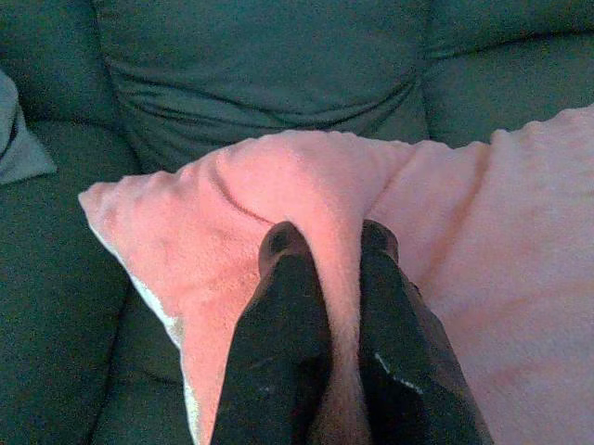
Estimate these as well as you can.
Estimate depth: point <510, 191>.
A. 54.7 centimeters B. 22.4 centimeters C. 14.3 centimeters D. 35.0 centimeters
C.
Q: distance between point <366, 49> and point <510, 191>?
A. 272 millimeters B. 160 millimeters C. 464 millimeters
C.
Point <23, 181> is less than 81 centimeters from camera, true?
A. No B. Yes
B.
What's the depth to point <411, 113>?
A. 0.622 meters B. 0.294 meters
A.
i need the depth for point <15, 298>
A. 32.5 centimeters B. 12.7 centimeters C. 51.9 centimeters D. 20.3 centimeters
A.
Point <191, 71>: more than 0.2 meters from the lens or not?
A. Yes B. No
A.
